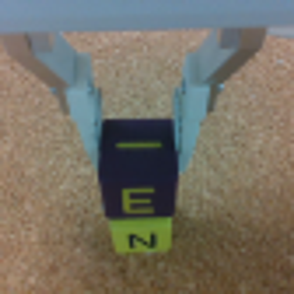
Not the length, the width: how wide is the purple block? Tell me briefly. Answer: 4 cm
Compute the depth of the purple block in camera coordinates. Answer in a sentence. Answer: That's 17 cm.
